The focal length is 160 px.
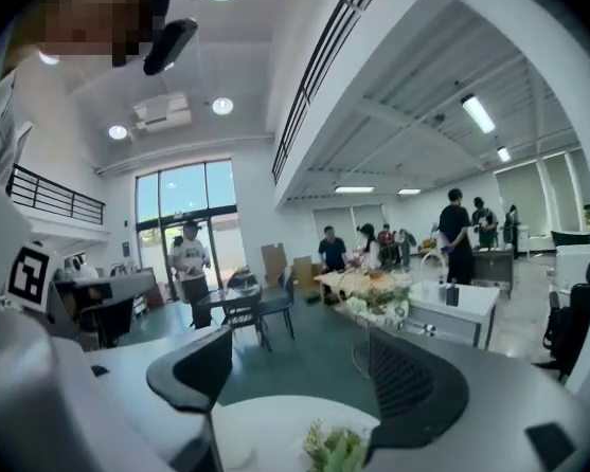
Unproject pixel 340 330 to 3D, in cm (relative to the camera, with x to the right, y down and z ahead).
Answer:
(52.9, 109.0, 163.3)

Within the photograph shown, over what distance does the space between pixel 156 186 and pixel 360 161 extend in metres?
5.98

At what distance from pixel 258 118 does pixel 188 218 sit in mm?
3840

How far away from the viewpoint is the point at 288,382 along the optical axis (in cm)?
97.5

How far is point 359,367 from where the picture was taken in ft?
3.24

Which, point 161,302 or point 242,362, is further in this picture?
point 161,302

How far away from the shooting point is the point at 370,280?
188.0 cm

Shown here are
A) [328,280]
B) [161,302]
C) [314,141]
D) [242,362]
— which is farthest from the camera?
[161,302]

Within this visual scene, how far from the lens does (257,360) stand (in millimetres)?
1314

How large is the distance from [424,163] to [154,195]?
25.578 feet

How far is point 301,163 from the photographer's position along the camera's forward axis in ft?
8.17

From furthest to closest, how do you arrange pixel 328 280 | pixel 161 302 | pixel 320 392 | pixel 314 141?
pixel 161 302, pixel 328 280, pixel 314 141, pixel 320 392

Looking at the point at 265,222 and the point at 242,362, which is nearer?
the point at 242,362

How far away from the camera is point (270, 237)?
4.94 m

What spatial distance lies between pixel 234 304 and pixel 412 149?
13.005 feet

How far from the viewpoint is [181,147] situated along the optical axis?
4020mm

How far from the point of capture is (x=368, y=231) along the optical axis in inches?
100.68

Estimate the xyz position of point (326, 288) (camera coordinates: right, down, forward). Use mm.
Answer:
(639, 1048, 3073)

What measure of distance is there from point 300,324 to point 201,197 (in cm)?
472.9

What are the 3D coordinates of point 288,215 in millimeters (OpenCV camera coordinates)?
(-203, -665, 5140)

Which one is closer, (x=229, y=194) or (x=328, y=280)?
(x=328, y=280)

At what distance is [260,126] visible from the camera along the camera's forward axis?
4608 millimetres

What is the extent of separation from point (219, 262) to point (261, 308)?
3602mm
